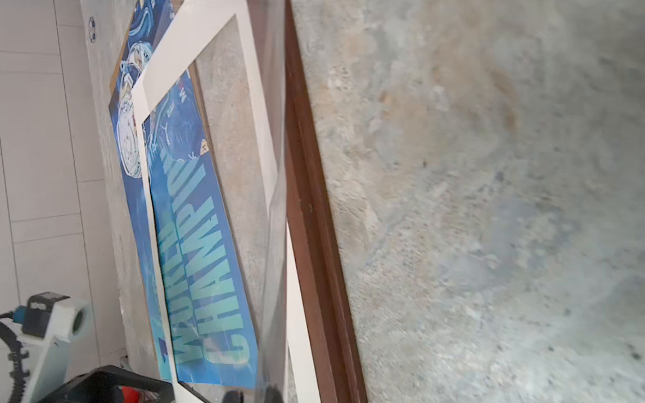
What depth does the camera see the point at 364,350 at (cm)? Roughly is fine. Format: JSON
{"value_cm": 21}
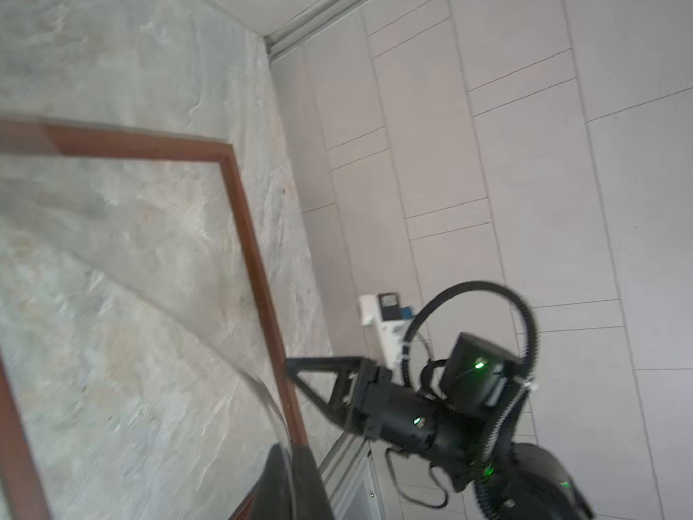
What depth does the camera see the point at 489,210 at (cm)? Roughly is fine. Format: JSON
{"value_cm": 60}
